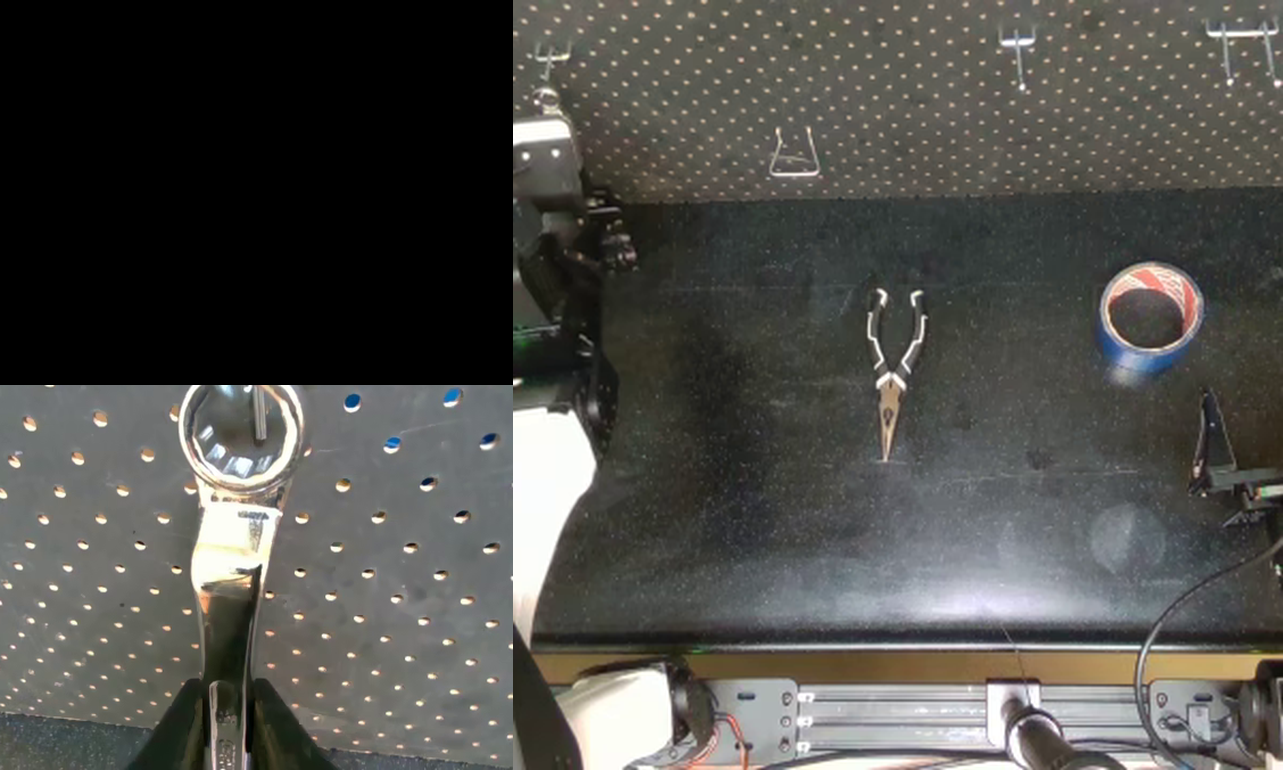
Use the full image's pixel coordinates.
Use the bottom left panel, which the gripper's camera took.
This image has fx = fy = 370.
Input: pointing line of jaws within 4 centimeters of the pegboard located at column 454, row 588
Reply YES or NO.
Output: NO
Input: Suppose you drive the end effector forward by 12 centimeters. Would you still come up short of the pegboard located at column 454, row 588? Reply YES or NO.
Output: NO
